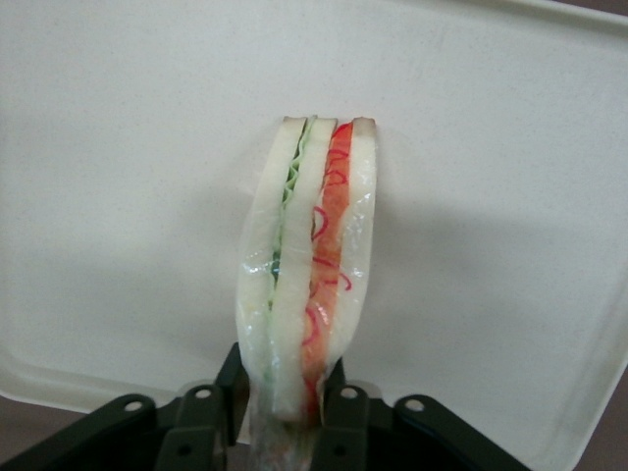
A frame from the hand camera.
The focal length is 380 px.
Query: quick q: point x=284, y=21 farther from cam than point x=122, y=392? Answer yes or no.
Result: No.
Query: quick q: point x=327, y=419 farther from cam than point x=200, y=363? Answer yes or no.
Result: No.
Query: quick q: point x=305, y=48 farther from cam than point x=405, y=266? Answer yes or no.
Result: No.
